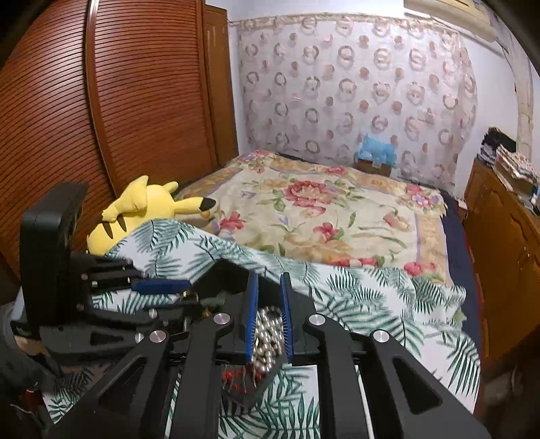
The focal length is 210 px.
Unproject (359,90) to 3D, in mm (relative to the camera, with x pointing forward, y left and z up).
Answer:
(1387, -794, 1192)

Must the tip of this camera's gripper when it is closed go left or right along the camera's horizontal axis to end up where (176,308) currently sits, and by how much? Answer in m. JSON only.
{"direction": "left", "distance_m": 0.078}

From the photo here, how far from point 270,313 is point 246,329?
170 millimetres

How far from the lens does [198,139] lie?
3.796ft

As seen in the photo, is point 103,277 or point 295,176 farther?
point 295,176

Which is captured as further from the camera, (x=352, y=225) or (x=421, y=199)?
(x=421, y=199)

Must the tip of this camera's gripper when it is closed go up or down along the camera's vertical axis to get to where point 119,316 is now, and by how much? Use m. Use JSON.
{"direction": "down", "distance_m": 0.028}

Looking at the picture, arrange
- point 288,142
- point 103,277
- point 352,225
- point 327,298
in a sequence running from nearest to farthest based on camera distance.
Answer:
point 103,277, point 327,298, point 352,225, point 288,142

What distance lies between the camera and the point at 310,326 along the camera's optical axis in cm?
7.1

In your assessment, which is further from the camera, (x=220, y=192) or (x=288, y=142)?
(x=288, y=142)

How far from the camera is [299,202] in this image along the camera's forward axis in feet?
3.19

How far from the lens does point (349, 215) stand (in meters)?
0.88

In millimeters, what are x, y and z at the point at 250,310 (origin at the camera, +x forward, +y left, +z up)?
(83, 7, -35)

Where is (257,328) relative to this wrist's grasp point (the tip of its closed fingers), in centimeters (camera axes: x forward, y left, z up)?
(7.6, 1.3, -7.2)

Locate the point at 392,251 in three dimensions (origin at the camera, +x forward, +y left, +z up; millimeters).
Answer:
(672, -461, -86)

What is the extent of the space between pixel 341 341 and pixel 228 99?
235.0cm

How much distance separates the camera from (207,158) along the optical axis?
1272 mm

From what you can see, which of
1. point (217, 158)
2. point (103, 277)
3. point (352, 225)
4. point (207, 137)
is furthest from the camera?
point (217, 158)

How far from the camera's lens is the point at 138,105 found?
0.73 m

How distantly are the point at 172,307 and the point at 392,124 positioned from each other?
6.491 ft

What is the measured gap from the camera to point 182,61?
0.82m

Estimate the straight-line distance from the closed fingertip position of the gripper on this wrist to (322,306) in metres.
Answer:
0.15

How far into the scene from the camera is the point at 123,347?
9.2cm

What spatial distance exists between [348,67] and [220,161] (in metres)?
1.39

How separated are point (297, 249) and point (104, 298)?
1.906 ft

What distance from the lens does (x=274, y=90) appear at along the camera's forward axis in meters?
1.74

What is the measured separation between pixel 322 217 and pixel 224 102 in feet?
5.67
